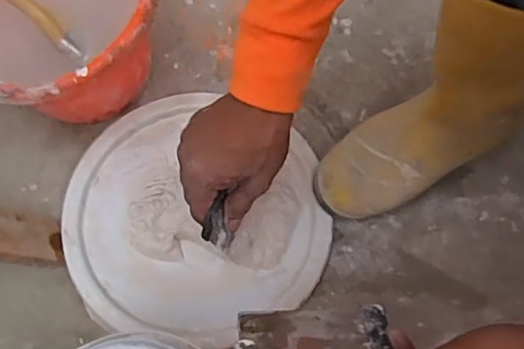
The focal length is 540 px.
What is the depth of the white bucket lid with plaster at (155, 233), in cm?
60.5
